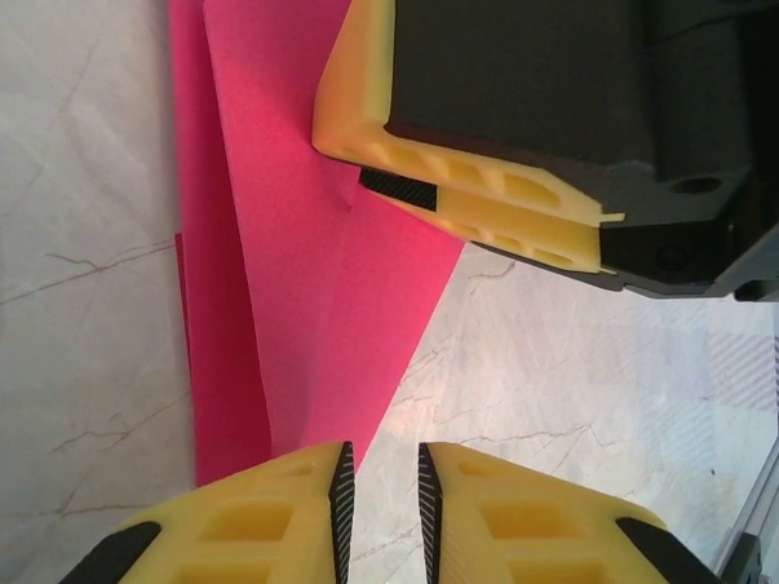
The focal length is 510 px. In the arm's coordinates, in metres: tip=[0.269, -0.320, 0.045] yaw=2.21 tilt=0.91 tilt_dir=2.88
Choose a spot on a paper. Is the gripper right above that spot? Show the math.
Paper: pixel (315, 281)
Going straight down, the gripper lands at: (299, 441)
Offset right in the image ≈ 0.003 m
Offset up in the image ≈ 0.035 m
Image right, in the arm's axes = (cos(yaw), sin(yaw)) = (cos(2.21), sin(2.21)) = (-0.597, 0.803)
Image up, in the arm's axes = (-sin(yaw), cos(yaw)) = (-0.803, -0.597)
Move = offset right · image right + offset up · image up = 0.003 · (-0.597, 0.803) + 0.035 · (-0.803, -0.597) = (-0.030, -0.018) m
New position = tip + move = (0.269, -0.320) + (-0.030, -0.018) = (0.239, -0.338) m
Distance to move = √((-0.030)² + (-0.018)²) = 0.035 m
Lined up (within 0.02 m)? 0.035 ≥ 0.02, so no
